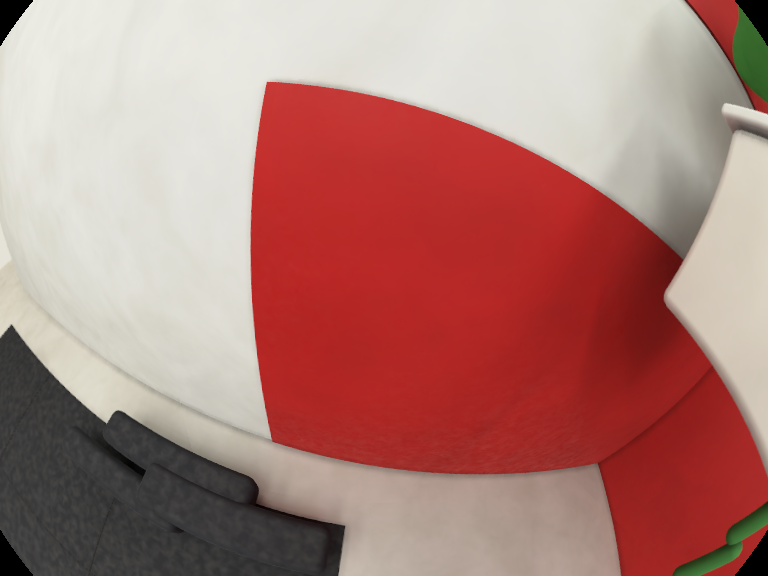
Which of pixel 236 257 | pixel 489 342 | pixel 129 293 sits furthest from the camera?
pixel 129 293

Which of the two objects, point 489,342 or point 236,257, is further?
point 489,342

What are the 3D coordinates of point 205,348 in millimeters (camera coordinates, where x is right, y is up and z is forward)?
(-633, -214, 811)

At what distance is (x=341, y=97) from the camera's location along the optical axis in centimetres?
38.0

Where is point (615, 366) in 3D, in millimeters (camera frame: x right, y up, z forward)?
(835, -283, 709)

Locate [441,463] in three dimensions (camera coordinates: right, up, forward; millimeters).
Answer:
(294, -897, 1179)

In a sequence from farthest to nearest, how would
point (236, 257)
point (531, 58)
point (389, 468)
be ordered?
point (389, 468), point (236, 257), point (531, 58)

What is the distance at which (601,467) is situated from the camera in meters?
1.34

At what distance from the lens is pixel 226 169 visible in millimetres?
467

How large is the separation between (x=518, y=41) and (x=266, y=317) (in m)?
0.83

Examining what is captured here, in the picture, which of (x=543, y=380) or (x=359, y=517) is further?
(x=359, y=517)

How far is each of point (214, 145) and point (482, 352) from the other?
31.95 inches

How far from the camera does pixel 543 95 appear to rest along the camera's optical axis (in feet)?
1.13

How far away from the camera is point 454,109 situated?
0.39m

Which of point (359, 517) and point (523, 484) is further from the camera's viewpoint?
point (523, 484)

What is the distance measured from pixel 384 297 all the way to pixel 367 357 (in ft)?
0.69

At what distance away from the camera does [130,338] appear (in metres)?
0.88

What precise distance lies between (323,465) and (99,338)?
152.0 centimetres

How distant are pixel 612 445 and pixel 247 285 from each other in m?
2.28

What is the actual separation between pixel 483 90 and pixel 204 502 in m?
1.51

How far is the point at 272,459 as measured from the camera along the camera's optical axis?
112.4 centimetres

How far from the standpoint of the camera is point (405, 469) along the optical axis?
125.4cm

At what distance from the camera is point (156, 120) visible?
38.9 cm
